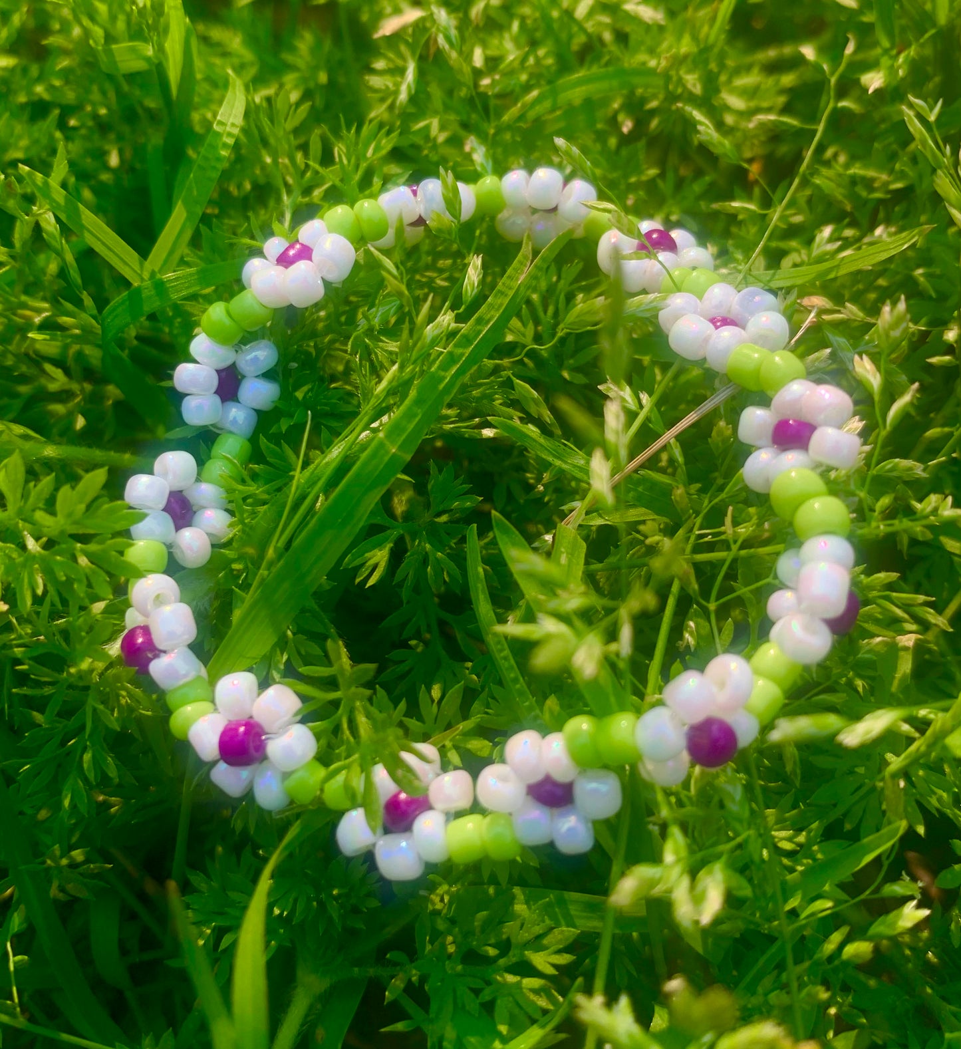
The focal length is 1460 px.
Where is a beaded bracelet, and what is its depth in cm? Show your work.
Pixel: (534, 761)
Endpoints: (141, 672), (848, 409)
Apparent size = sqrt((848 - 141)^2 + (672 - 409)^2) = 754 px
Real size ≈ 5.7 cm
Depth = focal length * real size / apparent size = 1460 * 5.7 / 754 = 11.0 cm
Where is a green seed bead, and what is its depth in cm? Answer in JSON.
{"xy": [794, 491], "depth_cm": 10.7}
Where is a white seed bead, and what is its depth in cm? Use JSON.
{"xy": [802, 638], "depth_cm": 10.3}
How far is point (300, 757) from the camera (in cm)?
10.7
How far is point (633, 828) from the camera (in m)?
0.107
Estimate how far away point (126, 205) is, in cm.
13.9
